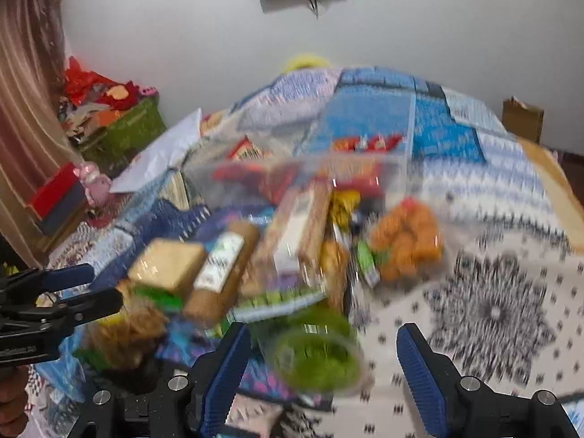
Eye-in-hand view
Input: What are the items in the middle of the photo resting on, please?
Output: A patterned cloth.
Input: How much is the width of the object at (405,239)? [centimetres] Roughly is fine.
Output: 5
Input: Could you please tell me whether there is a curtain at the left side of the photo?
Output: Yes, a curtain hangs at the left side.
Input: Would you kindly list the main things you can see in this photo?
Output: I can see packaged food items, a clear plastic container with red packets, a green bowl-like item, a small pink figurine, a curtain and black gripper parts.
